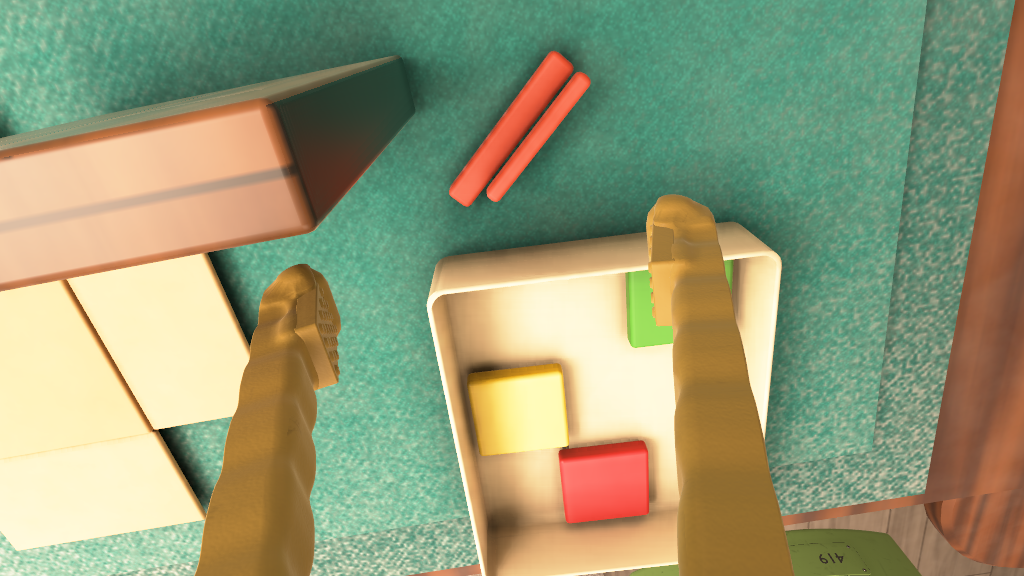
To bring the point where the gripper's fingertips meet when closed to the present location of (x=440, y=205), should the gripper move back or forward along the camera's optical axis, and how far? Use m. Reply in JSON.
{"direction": "forward", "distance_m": 0.137}

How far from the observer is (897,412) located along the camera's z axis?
39.3cm

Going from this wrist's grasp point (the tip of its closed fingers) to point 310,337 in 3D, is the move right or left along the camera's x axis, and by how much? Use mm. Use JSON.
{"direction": "left", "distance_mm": 42}

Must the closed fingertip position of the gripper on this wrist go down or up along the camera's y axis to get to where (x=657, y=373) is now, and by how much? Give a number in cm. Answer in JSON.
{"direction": "down", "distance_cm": 6.2}

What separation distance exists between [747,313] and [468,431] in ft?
0.616

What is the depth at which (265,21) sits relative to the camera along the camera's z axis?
26.9 cm

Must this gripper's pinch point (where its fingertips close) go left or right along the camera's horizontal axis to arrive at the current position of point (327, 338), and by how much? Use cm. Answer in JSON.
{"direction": "left", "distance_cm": 4.0}

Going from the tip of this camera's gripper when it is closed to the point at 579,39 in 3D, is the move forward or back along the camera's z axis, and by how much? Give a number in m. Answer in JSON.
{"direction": "forward", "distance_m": 0.104}

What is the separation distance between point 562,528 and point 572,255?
0.218m

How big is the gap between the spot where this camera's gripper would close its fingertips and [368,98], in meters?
0.075

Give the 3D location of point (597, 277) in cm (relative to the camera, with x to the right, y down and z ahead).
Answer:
(5.1, -0.6, 32.9)

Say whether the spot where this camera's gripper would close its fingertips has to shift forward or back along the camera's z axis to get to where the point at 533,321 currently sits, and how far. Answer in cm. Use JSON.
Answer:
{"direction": "forward", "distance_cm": 16.7}

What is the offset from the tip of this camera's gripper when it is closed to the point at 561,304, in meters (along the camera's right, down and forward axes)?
(0.037, 0.017, 0.163)

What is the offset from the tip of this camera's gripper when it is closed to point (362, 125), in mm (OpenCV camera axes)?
(-41, -45, 5)

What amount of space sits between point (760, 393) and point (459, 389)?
177mm

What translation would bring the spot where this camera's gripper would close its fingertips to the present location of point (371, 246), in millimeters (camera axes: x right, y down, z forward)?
(-73, -17, 146)

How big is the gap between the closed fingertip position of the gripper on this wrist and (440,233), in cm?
15.0

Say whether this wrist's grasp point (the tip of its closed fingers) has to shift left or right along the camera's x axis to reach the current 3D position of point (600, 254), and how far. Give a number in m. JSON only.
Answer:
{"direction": "right", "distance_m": 0.054}

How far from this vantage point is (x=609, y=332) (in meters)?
0.346

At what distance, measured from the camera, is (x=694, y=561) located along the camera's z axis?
6.4cm
